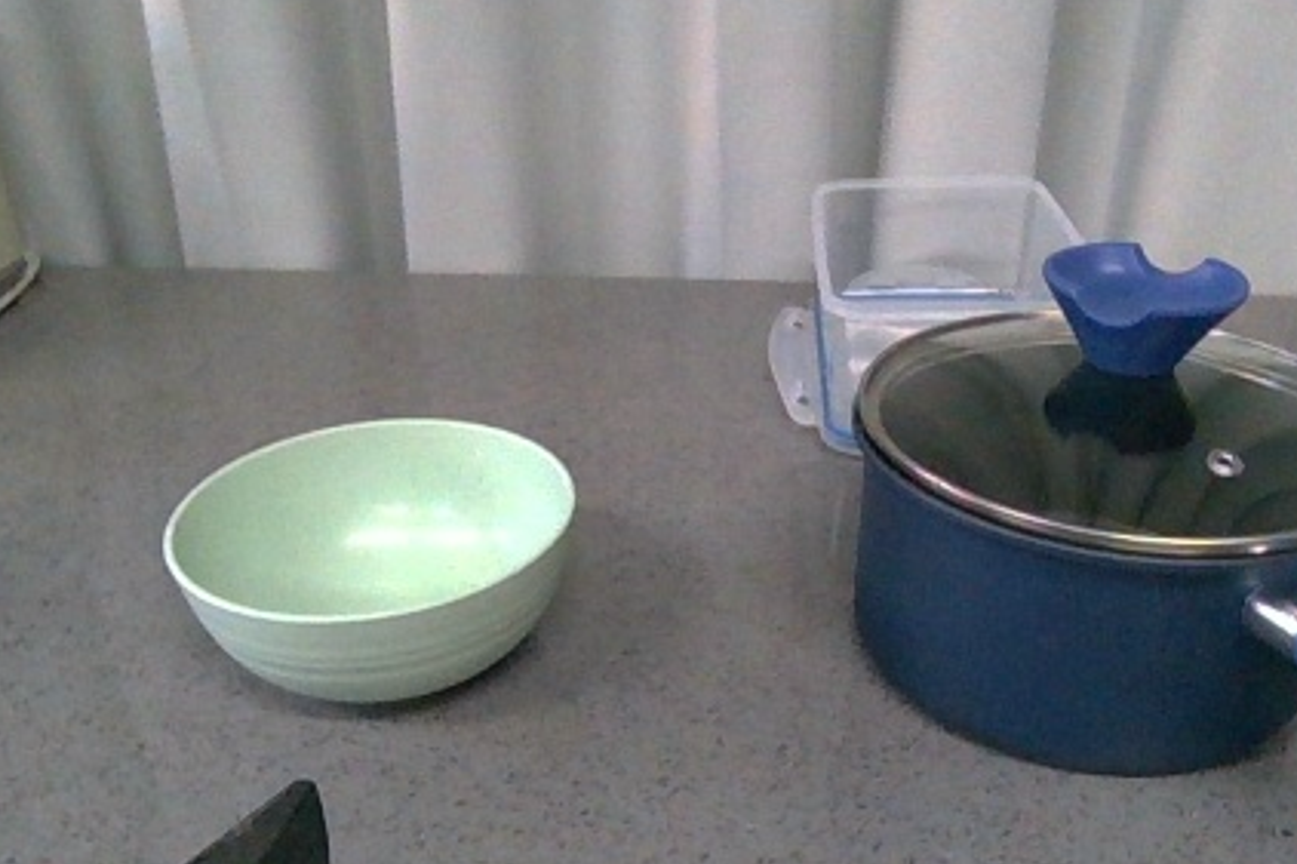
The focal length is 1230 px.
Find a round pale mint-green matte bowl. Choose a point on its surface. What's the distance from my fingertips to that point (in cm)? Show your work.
Where the fingertips would meet: pixel (802, 814), depth ≈ 10.0 cm
Round pale mint-green matte bowl: pixel (379, 558), depth ≈ 46.5 cm
Forward = object depth − fingertip depth = 46.5 − 10.0 = 36.5 cm
Right of the fingertips ≈ -13.2 cm
Down from the fingertips ≈ -1.5 cm
Total distance = √(forward² + right² + down²) = √(36.5² + (-13.2)² + (-1.5)²) = 38.8 cm
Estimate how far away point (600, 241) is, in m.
0.795
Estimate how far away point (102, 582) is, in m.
0.473
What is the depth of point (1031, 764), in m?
0.384
